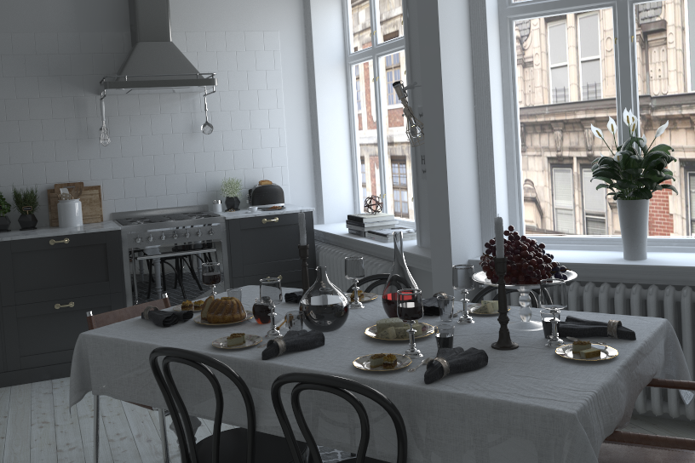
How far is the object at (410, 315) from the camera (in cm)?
245.7
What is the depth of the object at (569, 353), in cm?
234.8
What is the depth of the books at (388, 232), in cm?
539.9
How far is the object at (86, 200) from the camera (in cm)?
594.6
